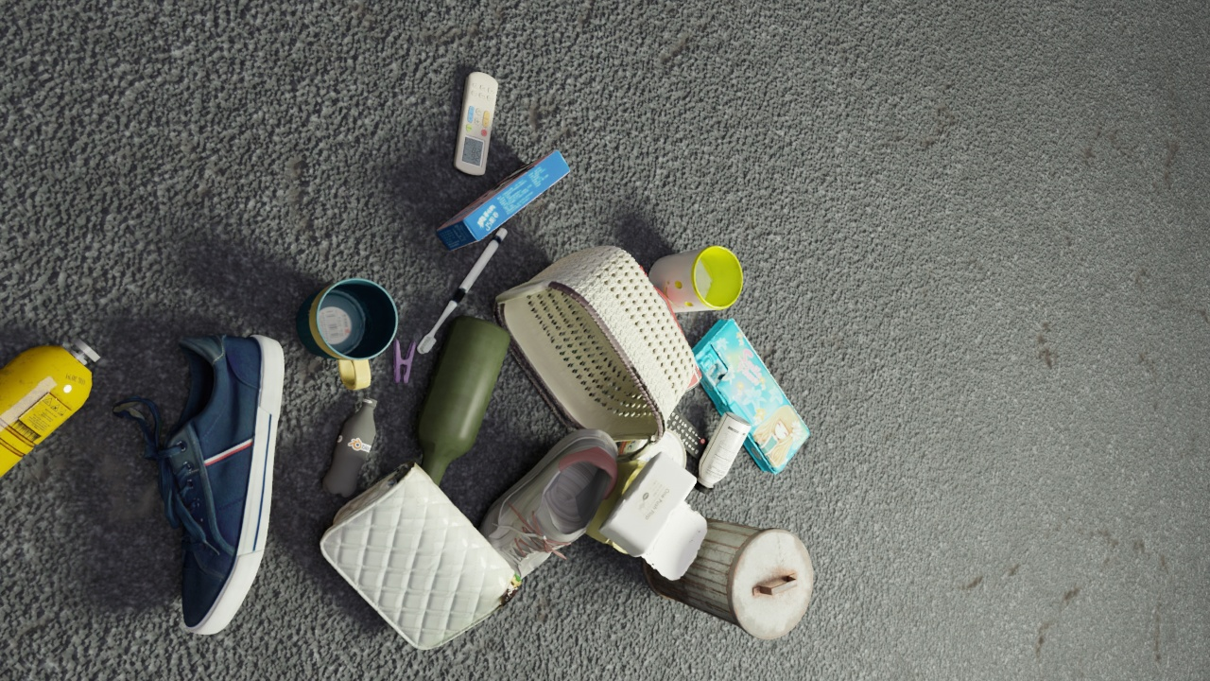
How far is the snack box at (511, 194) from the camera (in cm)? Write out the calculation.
Endpoints: (444, 244), (563, 157)
True size: about 17.4 cm
Size in the image = sqrt((563 - 444)^2 + (244 - 157)^2) = 147 px
Focal length: about 870 px
Depth = focal length * true size / size in the image = 870 * 17.4 / 147 = 103.0 cm
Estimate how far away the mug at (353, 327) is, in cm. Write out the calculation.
Endpoints: (298, 310), (371, 383)
True size: about 10.8 cm
Size in the image = sqrt((371 - 298)^2 + (383 - 310)^2) = 103 px
Depth = focal length * true size / size in the image = 870 * 10.8 / 103 = 91.2 cm
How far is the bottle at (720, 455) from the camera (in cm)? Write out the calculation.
Endpoints: (739, 417), (702, 486)
True size: about 10.9 cm
Size in the image = sqrt((739 - 702)^2 + (486 - 417)^2) = 78 px
Depth = focal length * true size / size in the image = 870 * 10.9 / 78 = 121.6 cm
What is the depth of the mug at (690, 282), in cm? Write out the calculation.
Endpoints: (649, 278), (743, 278)
True size: about 12.6 cm
Size in the image = 743 - 649 = 94 px
Depth = focal length * true size / size in the image = 870 * 12.6 / 94 = 116.6 cm
